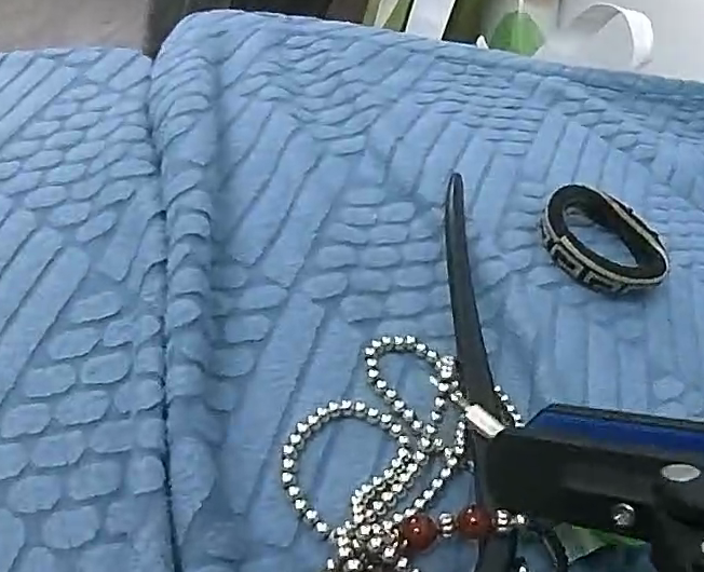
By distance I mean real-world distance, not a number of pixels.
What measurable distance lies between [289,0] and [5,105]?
0.631 m

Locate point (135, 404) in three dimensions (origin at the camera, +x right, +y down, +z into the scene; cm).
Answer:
(-5.0, 2.5, 14.4)

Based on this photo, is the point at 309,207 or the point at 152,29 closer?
the point at 309,207

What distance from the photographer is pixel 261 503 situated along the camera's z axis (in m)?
0.137

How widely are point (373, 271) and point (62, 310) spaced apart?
8.7 cm

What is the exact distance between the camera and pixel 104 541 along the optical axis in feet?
0.409

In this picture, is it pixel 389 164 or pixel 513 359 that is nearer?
pixel 513 359

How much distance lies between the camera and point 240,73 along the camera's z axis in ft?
0.805

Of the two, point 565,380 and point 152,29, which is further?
point 152,29

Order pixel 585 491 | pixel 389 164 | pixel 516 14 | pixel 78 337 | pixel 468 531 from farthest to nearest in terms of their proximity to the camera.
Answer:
1. pixel 516 14
2. pixel 389 164
3. pixel 78 337
4. pixel 468 531
5. pixel 585 491

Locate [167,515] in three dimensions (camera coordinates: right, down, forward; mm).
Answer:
(-39, 45, 126)

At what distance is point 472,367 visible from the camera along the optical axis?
169 millimetres

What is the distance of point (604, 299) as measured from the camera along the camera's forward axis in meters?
0.215

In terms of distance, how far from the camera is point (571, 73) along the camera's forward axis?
1.066 ft

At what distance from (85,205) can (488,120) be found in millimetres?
166

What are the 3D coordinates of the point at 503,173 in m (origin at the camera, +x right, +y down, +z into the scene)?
(0.056, -0.044, 0.247)

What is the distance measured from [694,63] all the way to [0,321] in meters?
0.621

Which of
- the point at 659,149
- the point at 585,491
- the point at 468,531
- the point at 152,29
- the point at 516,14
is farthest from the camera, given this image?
the point at 152,29

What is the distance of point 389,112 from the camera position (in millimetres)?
252

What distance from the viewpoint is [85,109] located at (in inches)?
8.57

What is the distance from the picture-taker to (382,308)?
0.184 m

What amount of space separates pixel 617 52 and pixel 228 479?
1.475 feet
